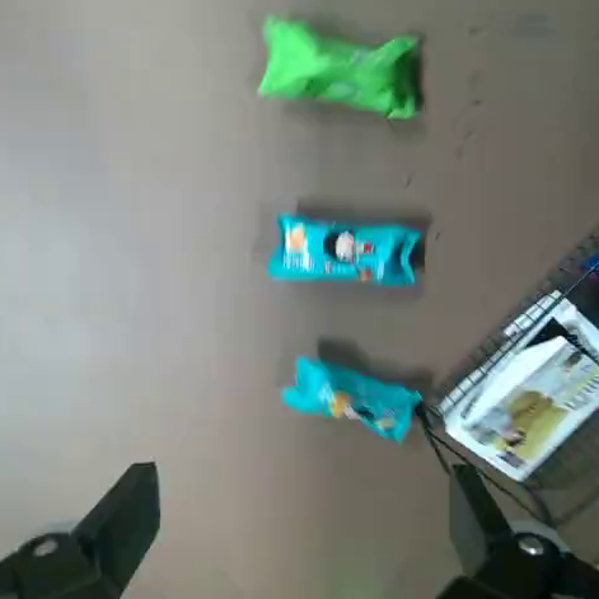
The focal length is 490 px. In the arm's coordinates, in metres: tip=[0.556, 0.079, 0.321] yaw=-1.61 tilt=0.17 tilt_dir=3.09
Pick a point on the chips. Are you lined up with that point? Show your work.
Chips: pixel (346, 254)
Spot straight below the gripper: (326, 269)
Gap right in the image ≈ 0.017 m
Gap up in the image ≈ 0.013 m
Image right, in the arm's axes = (cos(yaw), sin(yaw)) = (cos(-1.61), sin(-1.61)) = (-0.039, -0.999)
Image up, in the arm's axes = (-sin(yaw), cos(yaw)) = (0.999, -0.039)
Move = gap right · image right + gap up · image up = 0.017 · (-0.039, -0.999) + 0.013 · (0.999, -0.039) = (0.012, -0.017) m
Target = tip + move = (0.556, 0.079) + (0.012, -0.017) = (0.568, 0.062) m
Distance to move = √(0.012² + (-0.017)²) = 0.021 m
Lined up (within 0.02 m)? 0.021 ≥ 0.02, so no
